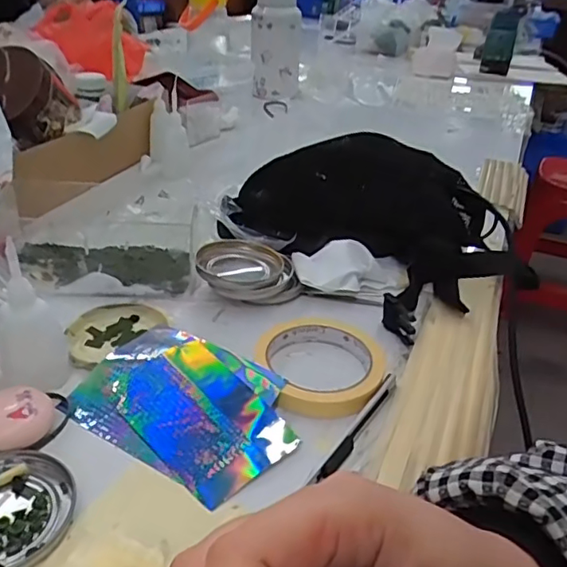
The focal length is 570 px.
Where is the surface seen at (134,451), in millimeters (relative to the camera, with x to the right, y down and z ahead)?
(-94, 107, 362)

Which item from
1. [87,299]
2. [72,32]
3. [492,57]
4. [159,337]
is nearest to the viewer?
[159,337]

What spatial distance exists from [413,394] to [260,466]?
12.6 cm

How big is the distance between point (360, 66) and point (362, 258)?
144.1 cm

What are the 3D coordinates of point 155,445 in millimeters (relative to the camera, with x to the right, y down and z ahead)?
(-81, 103, 365)

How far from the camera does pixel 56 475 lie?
0.339 metres

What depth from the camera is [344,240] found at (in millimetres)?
563

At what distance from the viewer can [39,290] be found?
51.4 cm

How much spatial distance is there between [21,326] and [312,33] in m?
2.362

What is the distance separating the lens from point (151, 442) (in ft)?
1.205

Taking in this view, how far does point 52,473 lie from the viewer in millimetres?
342

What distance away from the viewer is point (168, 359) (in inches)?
16.51

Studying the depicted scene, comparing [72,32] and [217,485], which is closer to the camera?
[217,485]

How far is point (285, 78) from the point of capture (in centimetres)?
120.0

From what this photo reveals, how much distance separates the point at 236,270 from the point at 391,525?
39.6 centimetres

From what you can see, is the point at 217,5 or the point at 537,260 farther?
the point at 537,260

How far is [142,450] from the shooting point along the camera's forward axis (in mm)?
362

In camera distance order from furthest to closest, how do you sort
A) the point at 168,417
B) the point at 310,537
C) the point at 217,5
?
the point at 217,5
the point at 168,417
the point at 310,537

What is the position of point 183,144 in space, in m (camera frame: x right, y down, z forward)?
(-0.133, -0.185, 0.761)

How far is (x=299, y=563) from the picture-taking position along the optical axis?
14.4cm

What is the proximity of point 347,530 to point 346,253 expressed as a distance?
41.2cm

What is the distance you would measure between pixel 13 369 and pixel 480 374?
1.113 ft

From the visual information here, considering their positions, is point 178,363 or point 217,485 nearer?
point 217,485
